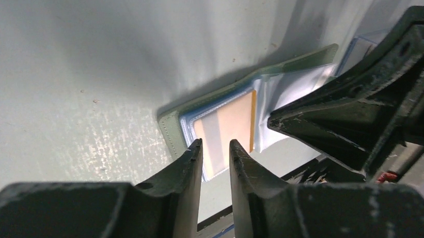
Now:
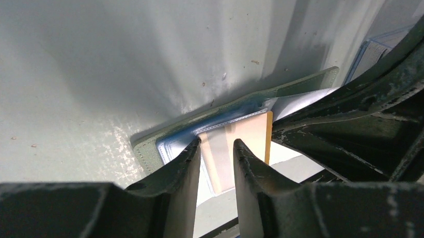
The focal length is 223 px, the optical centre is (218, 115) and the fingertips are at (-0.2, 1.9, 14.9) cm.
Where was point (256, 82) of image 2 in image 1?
[263, 58]
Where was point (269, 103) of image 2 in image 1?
[275, 80]
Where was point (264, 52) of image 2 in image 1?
[270, 33]
